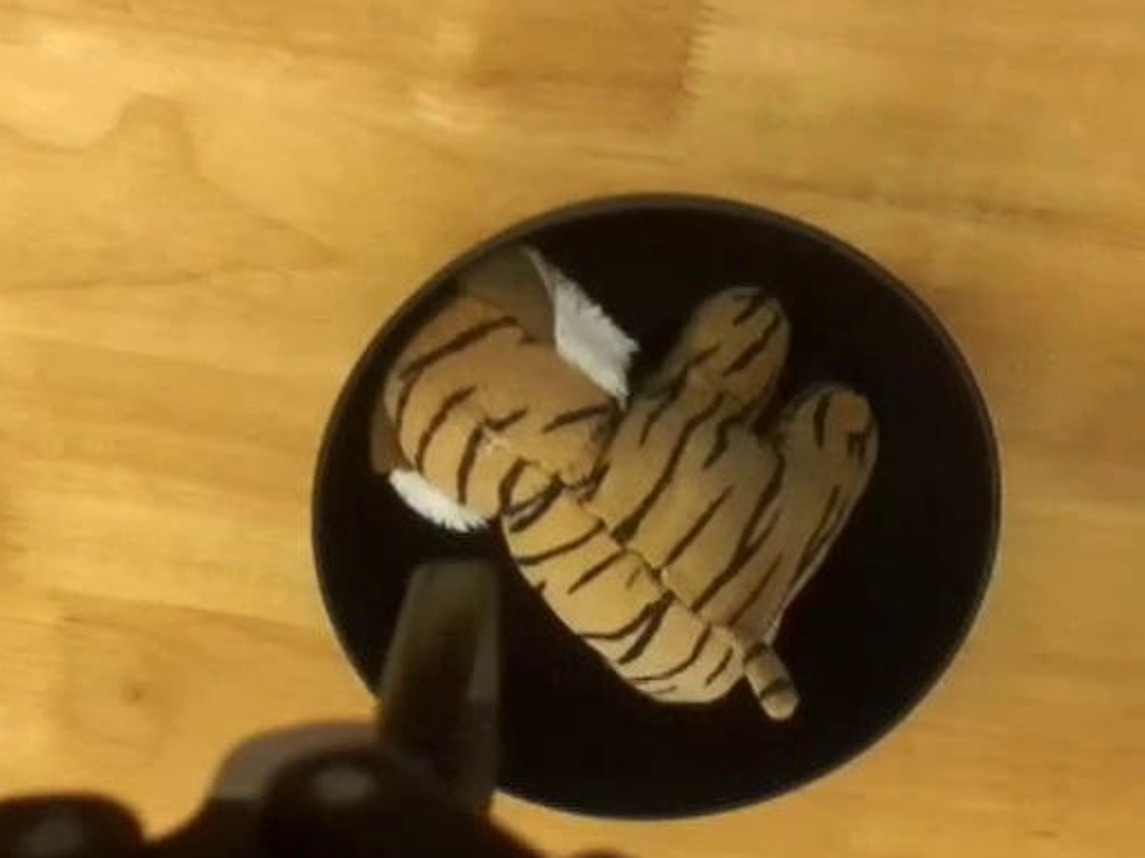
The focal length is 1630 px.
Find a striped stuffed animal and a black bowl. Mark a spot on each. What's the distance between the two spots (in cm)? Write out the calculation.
Striped stuffed animal: at (694, 507), depth ≈ 37.4 cm
Black bowl: at (912, 530), depth ≈ 44.2 cm
Gap in the image plane ≈ 6.3 cm
Depth gap = 44.2 − 37.4 = 6.8 cm
Straight-line distance = √(gap in the image plane² + depth gap²) = √(6.3² + 6.8²) = 9.3 cm
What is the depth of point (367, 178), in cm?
43.8
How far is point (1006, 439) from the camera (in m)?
0.474
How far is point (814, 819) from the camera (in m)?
0.519
